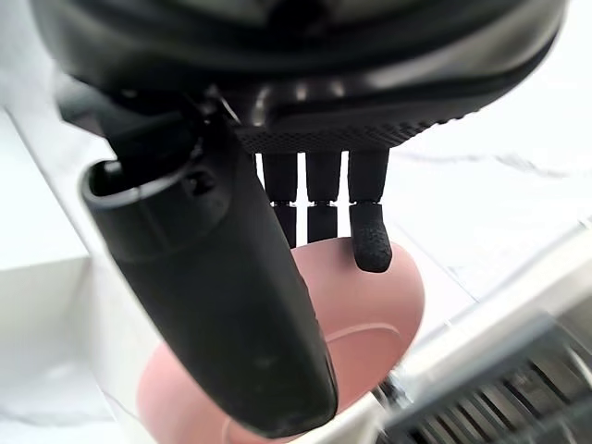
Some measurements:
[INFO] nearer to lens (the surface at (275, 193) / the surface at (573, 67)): The surface at (275, 193)
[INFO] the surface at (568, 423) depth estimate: 0.21 meters
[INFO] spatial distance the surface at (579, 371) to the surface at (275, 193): 0.28 meters
